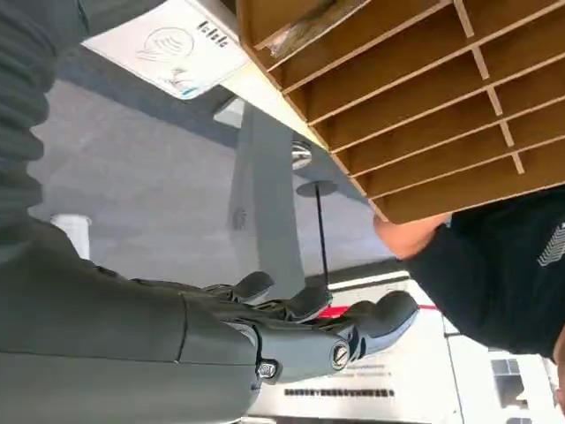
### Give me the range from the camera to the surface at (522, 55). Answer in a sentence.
Seen from the camera, the surface at (522, 55) lies at a depth of 17.9 centimetres.

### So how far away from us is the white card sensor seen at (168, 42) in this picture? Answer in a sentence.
From the lens, the white card sensor seen at (168, 42) is about 24.1 centimetres away.

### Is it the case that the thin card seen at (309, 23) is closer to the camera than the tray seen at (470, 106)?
Yes

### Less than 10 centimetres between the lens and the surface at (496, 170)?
No

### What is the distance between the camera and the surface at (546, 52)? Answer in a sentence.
The range from the camera to the surface at (546, 52) is 17.3 centimetres.

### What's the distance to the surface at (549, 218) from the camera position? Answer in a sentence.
The range from the camera to the surface at (549, 218) is 70.2 centimetres.

